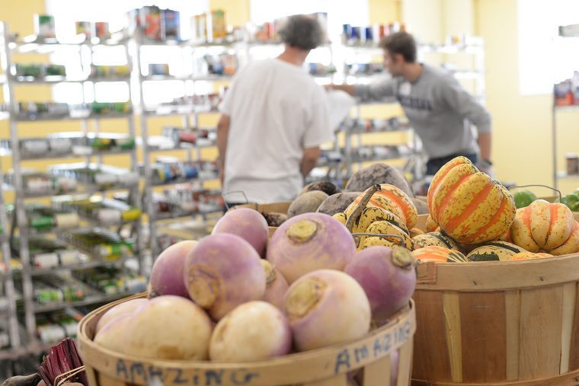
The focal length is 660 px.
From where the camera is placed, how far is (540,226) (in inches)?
57.7

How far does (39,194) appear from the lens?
4605 millimetres

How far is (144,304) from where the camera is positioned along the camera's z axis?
3.02ft

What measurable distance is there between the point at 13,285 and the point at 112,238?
0.76 meters

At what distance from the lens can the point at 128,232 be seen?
7.75 m

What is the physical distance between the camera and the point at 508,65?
10.3 m

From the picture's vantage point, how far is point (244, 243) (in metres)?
0.94

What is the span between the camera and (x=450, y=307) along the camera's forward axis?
119 cm

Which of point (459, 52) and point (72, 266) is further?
point (459, 52)

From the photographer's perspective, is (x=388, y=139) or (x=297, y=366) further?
(x=388, y=139)

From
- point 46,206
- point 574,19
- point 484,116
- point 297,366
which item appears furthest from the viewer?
point 574,19

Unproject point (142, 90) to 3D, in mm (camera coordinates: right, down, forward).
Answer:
(-1155, -806, 5195)

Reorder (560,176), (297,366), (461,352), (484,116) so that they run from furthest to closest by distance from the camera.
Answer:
(560,176)
(484,116)
(461,352)
(297,366)

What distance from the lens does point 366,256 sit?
3.24ft

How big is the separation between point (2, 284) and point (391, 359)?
14.3 ft

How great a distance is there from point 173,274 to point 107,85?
777 cm

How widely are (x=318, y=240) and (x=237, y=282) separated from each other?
18 centimetres

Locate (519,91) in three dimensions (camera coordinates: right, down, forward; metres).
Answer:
(3.54, -1.56, 10.23)

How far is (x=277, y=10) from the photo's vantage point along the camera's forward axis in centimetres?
937

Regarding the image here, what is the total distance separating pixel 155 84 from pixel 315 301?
8060 mm

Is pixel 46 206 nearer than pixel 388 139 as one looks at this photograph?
Yes

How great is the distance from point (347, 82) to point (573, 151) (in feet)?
14.8

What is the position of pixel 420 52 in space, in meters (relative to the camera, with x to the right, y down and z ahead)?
(1.49, -1.59, 7.52)
